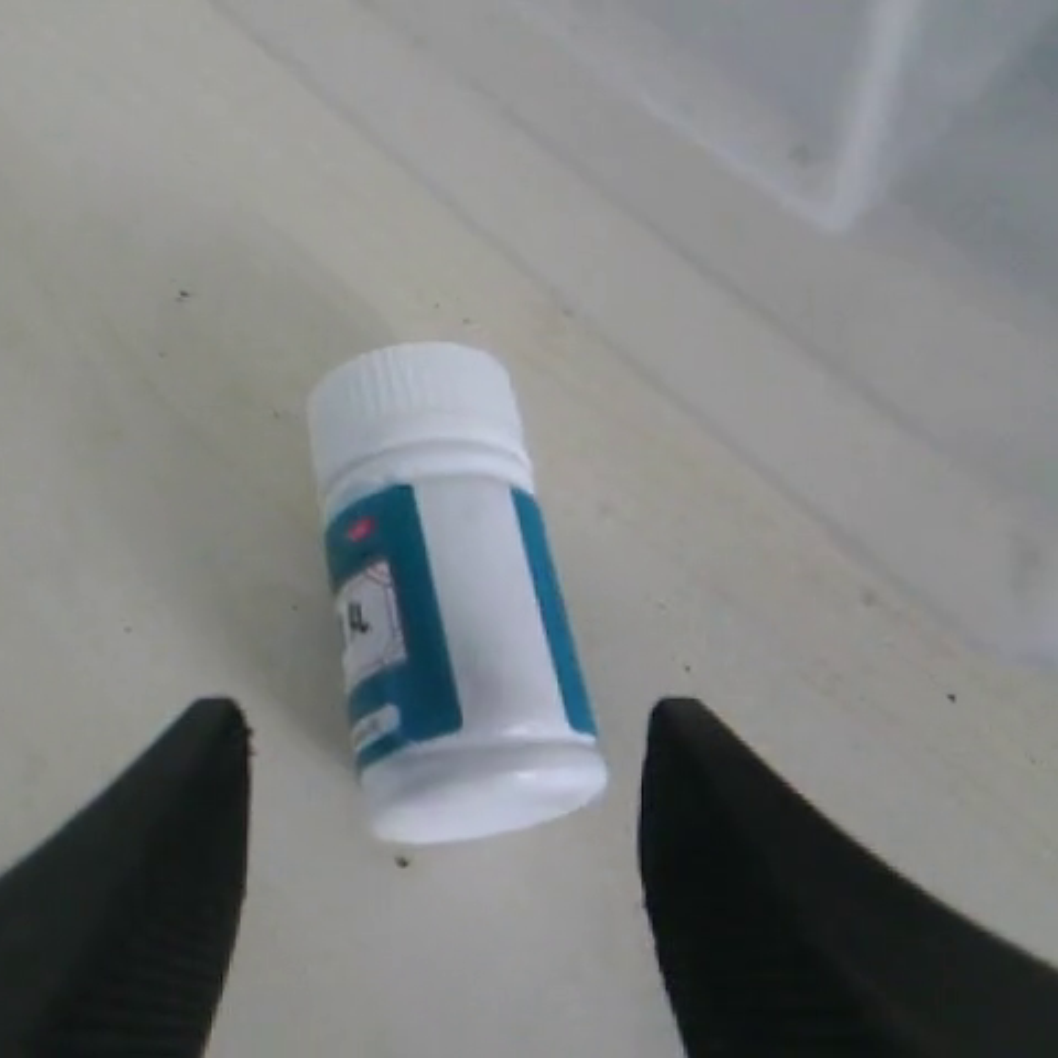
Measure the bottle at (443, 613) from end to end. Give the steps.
Actual size ≈ 7.5 cm
Edge pixels: (379, 349), (496, 831)
Size in the image = sqrt((496 - 379)^2 + (831 - 349)^2) = 496 px
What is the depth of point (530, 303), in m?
0.21
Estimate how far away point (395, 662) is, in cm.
15.1
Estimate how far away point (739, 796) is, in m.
0.09
